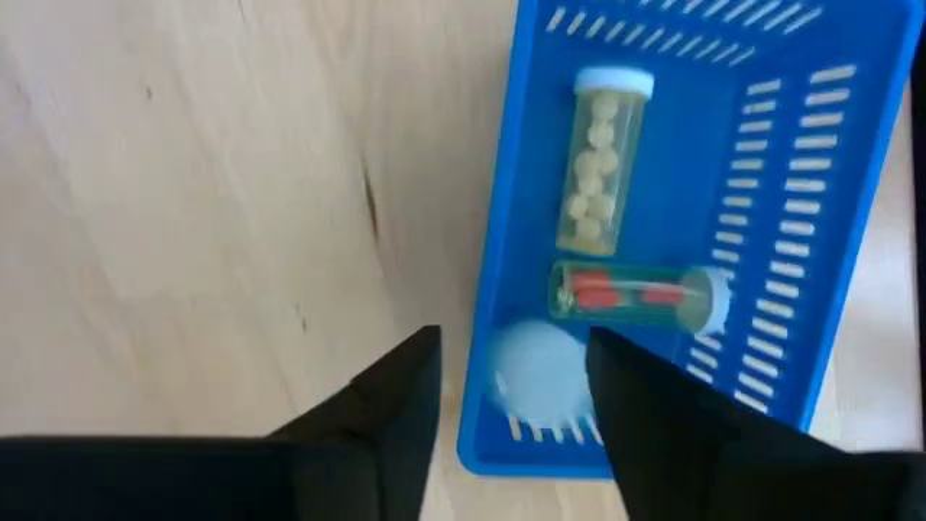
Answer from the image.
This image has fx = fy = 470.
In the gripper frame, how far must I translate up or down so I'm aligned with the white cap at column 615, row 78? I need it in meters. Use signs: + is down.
-0.062
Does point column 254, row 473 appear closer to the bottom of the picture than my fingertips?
yes
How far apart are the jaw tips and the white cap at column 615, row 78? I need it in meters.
0.136
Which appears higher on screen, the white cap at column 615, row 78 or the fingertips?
the white cap at column 615, row 78
